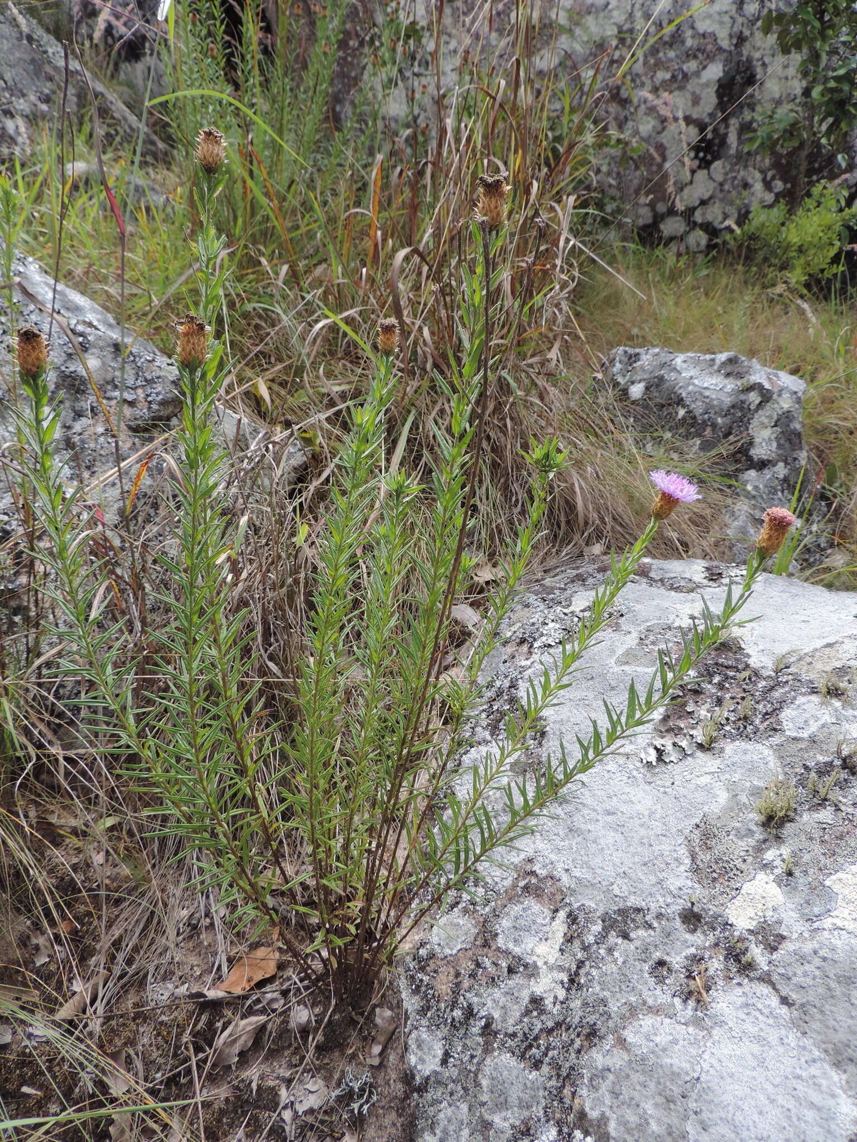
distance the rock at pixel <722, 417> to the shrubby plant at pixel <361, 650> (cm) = 73
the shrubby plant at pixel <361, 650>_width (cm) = 47
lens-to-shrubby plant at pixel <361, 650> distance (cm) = 62
